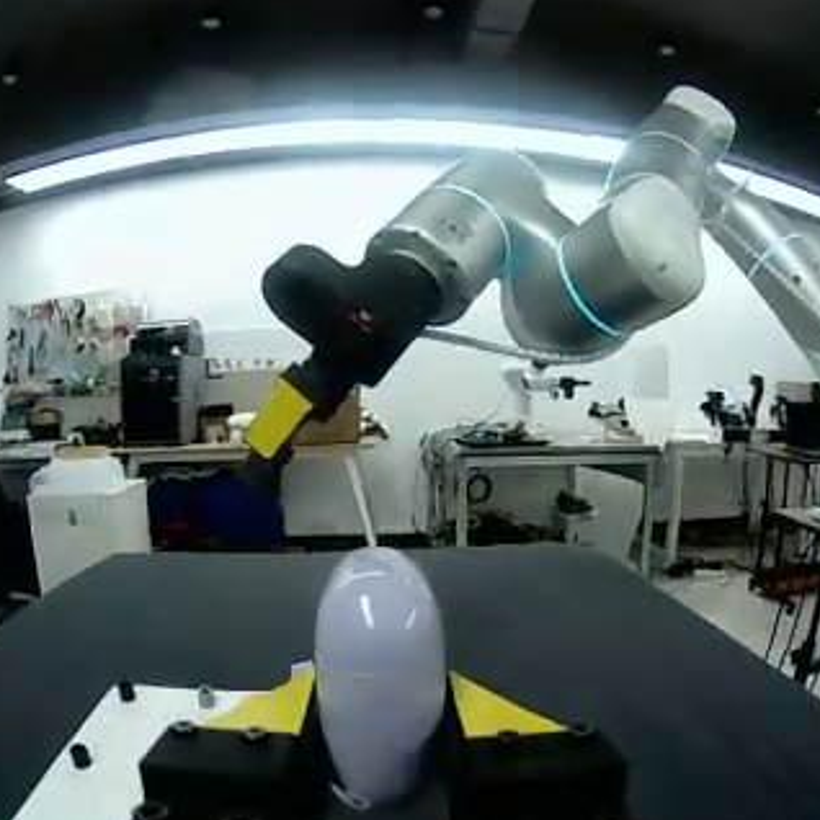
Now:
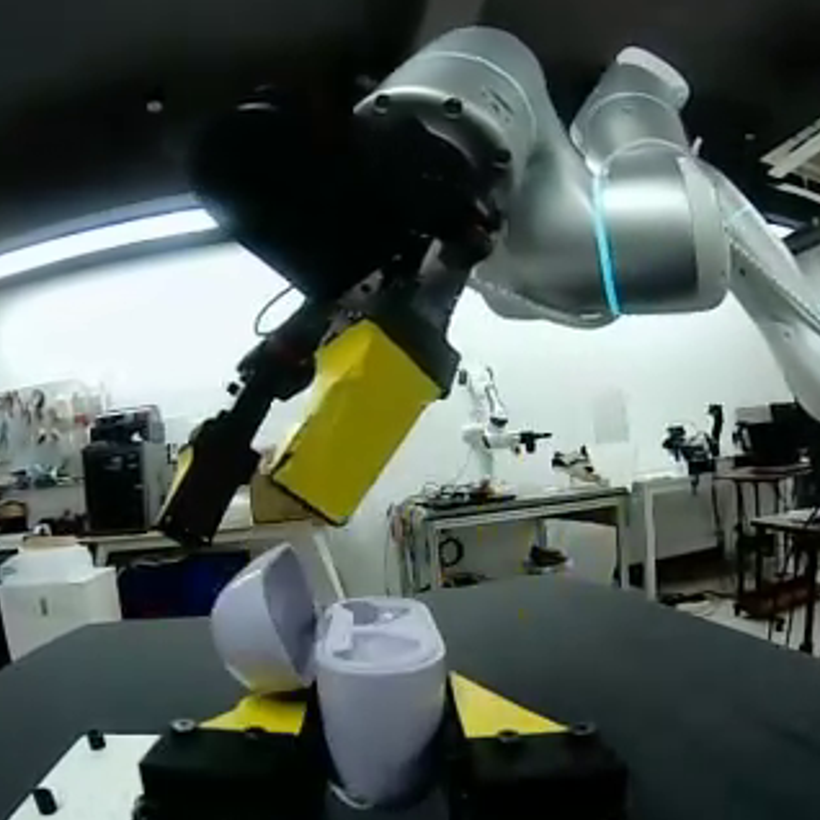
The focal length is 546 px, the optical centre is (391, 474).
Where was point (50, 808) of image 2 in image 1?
[84, 762]
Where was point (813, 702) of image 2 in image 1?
[788, 738]
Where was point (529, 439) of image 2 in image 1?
[569, 385]
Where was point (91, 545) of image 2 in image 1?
[123, 456]
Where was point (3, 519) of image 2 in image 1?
[37, 426]
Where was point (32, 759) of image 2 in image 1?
[64, 711]
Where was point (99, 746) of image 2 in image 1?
[129, 698]
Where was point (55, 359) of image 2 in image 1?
[97, 270]
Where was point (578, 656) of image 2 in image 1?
[584, 645]
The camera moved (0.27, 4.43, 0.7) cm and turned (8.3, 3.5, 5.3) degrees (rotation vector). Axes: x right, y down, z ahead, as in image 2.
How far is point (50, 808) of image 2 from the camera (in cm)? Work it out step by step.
Match in image 1: (84, 762)
Lens distortion: too large to triangulate
Depth ≈ 19.6 cm
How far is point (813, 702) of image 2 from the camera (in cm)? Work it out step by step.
Match in image 1: (788, 738)
Lens distortion: too large to triangulate
Depth ≈ 23.4 cm
